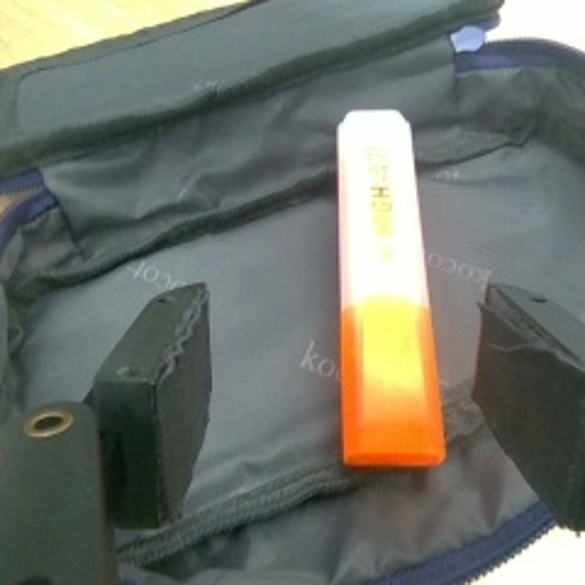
Planning a pinch grasp: is the white cap located at (386, 286) narrower than the 0.05 m finger gap? -> yes
